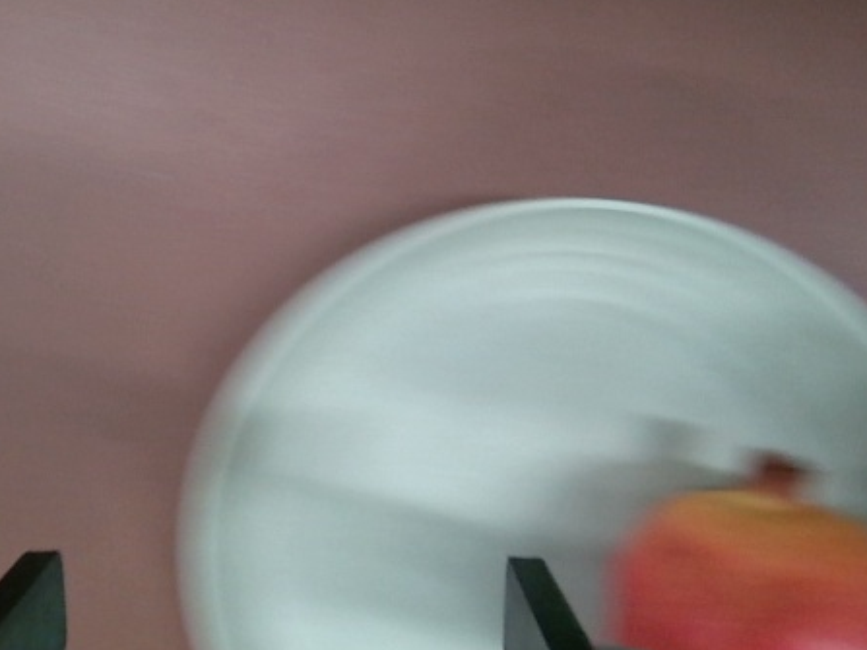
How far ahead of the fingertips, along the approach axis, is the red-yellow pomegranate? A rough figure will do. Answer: Still 22mm.
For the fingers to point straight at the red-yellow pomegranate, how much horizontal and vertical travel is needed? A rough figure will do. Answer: You'd go 117mm to the right and 16mm down.
